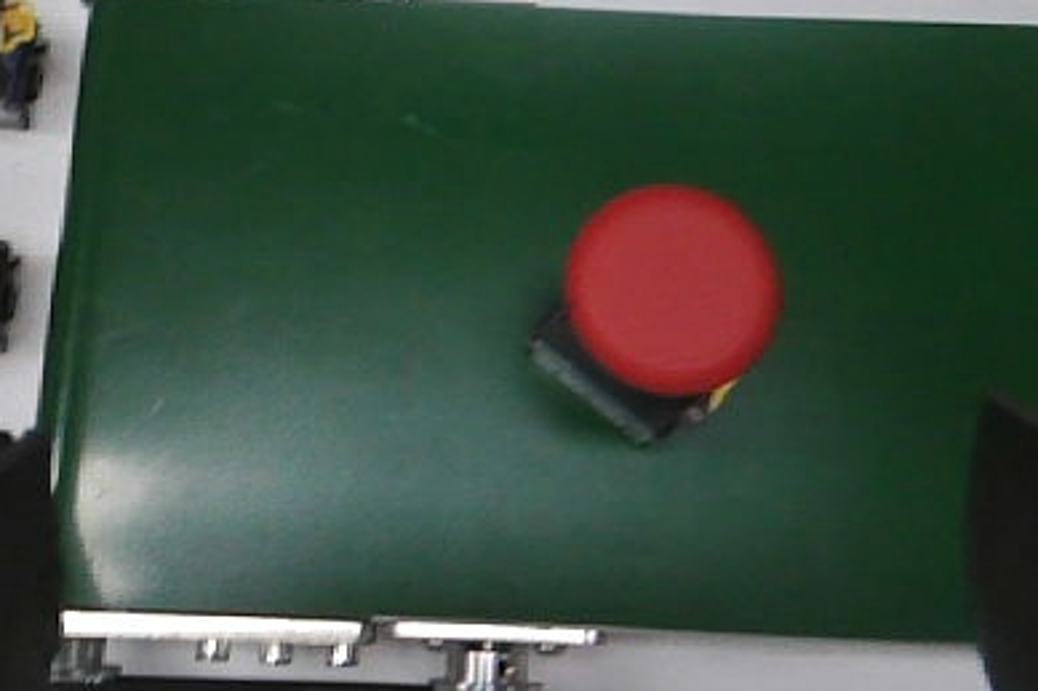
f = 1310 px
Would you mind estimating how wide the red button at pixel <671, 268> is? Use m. I'd estimate 0.04 m.
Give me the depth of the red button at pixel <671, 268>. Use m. Roughly 0.24 m from the viewpoint.
